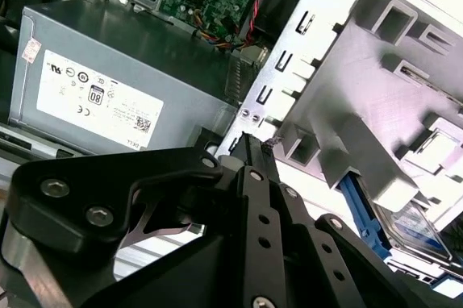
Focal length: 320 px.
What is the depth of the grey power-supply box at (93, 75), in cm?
21.9
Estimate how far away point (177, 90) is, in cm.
20.3
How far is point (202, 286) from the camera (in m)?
0.071
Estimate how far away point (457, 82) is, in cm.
34.1
